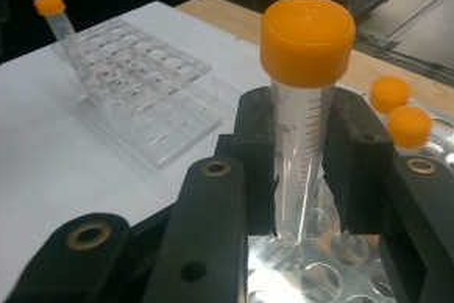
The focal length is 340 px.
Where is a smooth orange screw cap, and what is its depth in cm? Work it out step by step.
Location: (308, 22)
Endpoints: (261, 42), (351, 42)
Apparent size = 351 - 261 = 90 px
Physical size: about 1.8 cm
Distance = focal length * physical size / apparent size = 340 * 1.8 / 90 = 6.8 cm
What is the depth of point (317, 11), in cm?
7.0
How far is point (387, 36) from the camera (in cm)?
183.8
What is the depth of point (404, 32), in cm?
187.6
